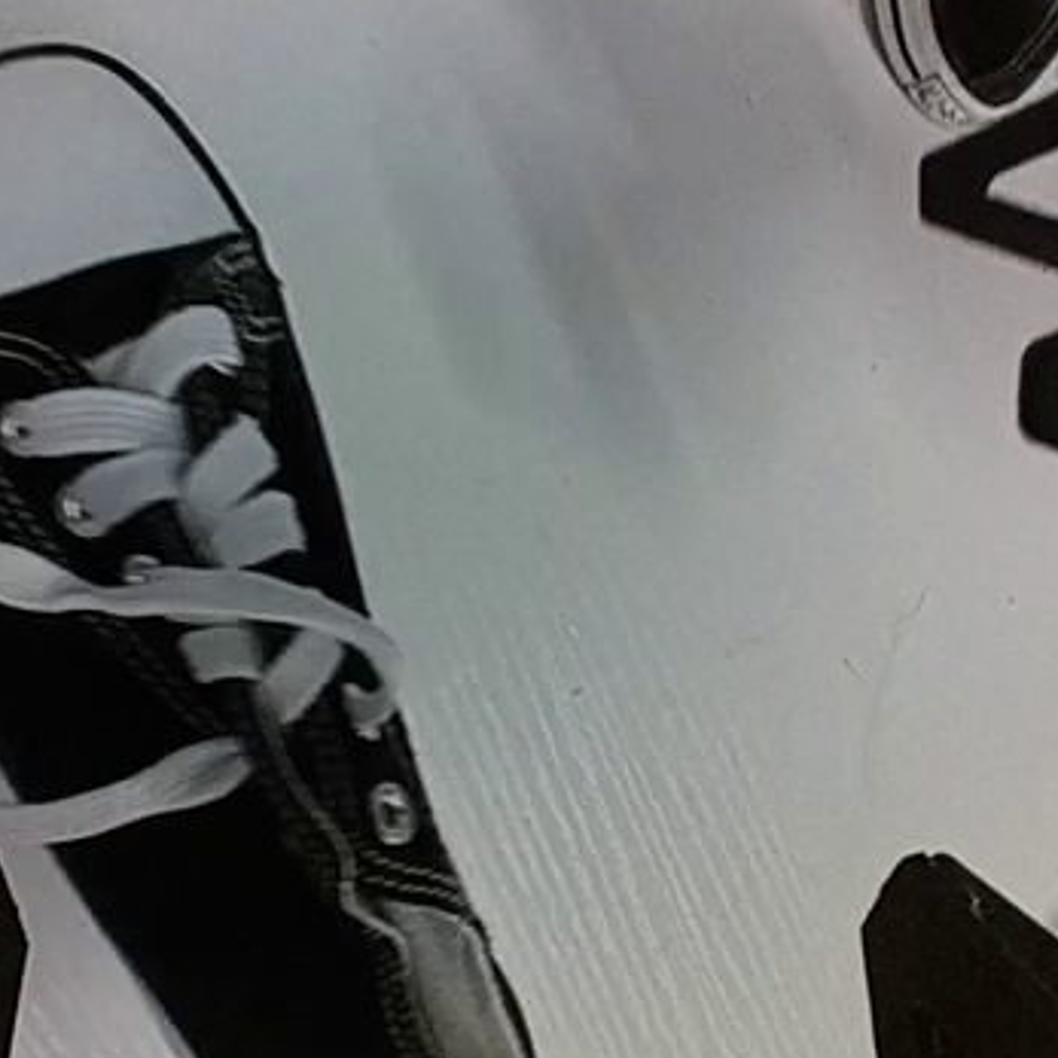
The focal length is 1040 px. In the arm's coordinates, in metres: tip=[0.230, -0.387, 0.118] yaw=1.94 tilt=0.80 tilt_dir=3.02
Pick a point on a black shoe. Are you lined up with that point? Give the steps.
Black shoe: at (86, 397)
Going straight down, the gripper lands at: (291, 829)
Error right in the image: about -0.031 m
Error up in the image: about 0.066 m
Image right, in the arm's axes = (cos(yaw), sin(yaw)) = (cos(1.94), sin(1.94)) = (-0.361, 0.933)
Image up, in the arm's axes = (-sin(yaw), cos(yaw)) = (-0.933, -0.361)
Move = error right * image right + error up * image up = -0.031 * (-0.361, 0.933) + 0.066 * (-0.933, -0.361) = (-0.050, -0.053) m
Target = tip + move = (0.230, -0.387) + (-0.050, -0.053) = (0.180, -0.440) m
Distance to move = sqrt((-0.050)^2 + (-0.053)^2) = 0.073 m
Lined up (within 0.02 m)? 0.073 >= 0.02, so no
